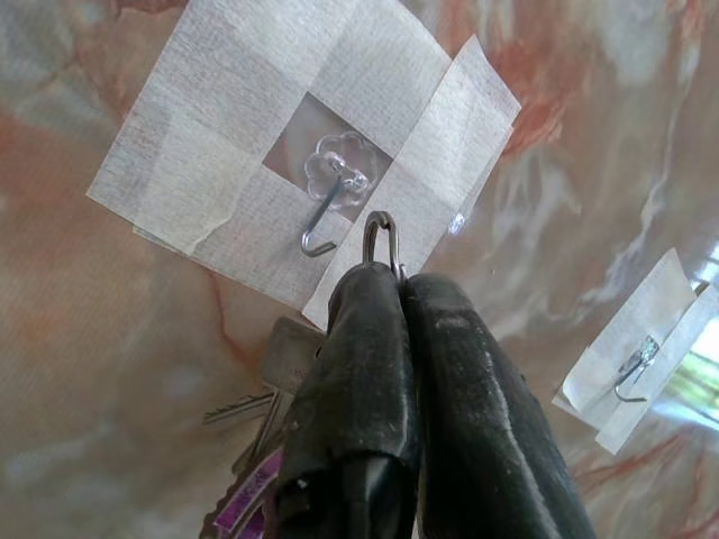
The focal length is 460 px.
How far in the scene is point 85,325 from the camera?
4.67 inches

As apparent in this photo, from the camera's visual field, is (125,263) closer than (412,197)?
Yes

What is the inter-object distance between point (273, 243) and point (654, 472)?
1.061 ft

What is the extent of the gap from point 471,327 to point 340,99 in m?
0.09

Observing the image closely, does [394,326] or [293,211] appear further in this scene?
[293,211]

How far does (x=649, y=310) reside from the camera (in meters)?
0.23

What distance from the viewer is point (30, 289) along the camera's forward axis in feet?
0.36

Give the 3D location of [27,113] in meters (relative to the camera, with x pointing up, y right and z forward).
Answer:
(0.034, -0.073, 0.099)

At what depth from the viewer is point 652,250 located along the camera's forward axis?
8.50 inches

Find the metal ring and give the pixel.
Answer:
[381, 236]

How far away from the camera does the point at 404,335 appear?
0.07 metres

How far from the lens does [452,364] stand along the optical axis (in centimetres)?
6.2

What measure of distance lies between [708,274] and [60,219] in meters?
0.30

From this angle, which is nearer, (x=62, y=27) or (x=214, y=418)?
(x=62, y=27)

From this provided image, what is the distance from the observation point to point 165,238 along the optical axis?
0.396ft

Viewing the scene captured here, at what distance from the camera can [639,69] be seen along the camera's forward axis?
0.577 ft

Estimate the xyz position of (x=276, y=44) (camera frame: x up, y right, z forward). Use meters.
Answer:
(0.058, -0.021, 0.117)

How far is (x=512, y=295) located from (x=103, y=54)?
0.16 meters
